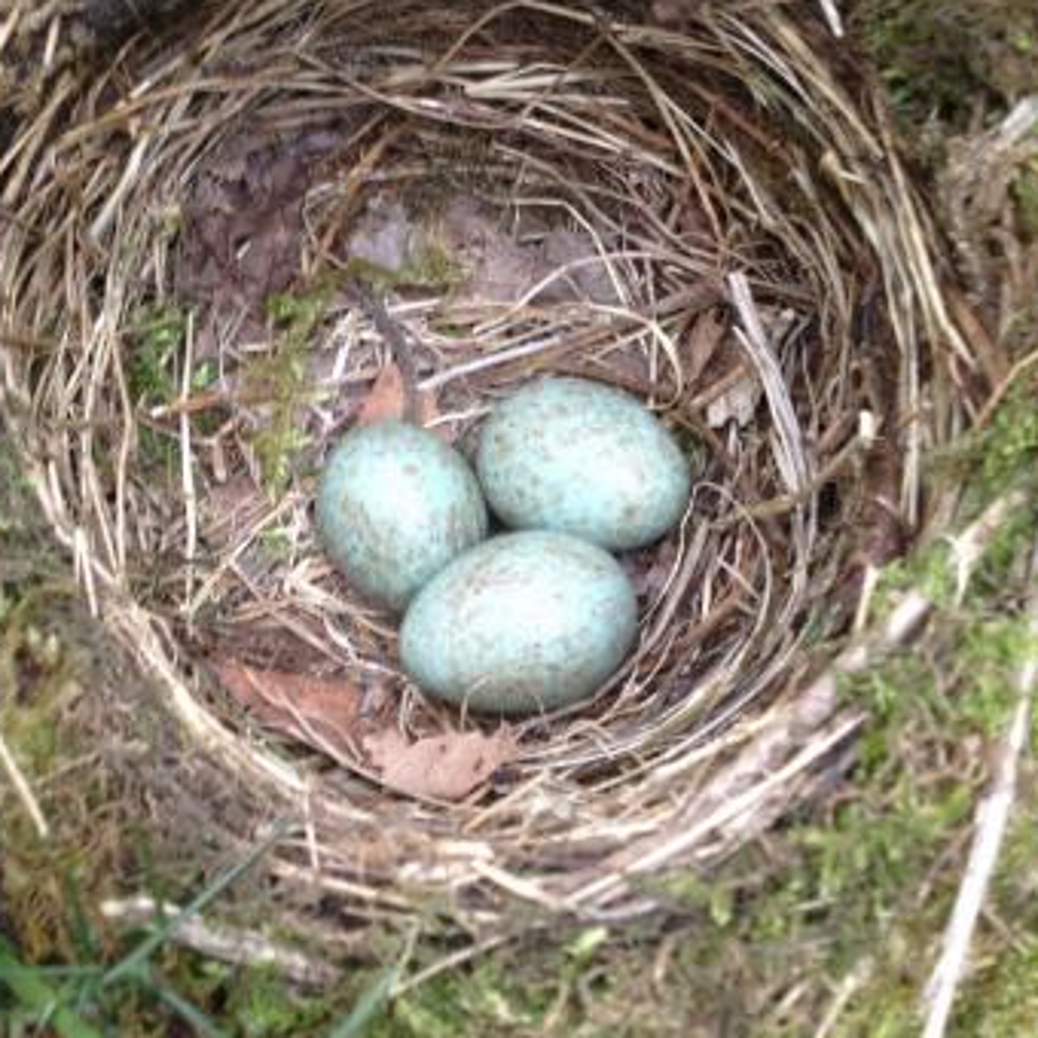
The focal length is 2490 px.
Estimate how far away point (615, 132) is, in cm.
33.2
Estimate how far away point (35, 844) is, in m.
0.27
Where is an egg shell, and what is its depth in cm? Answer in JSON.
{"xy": [520, 624], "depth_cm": 30.6}
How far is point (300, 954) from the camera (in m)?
0.27
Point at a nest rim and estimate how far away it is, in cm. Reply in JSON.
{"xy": [138, 245], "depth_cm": 32.1}
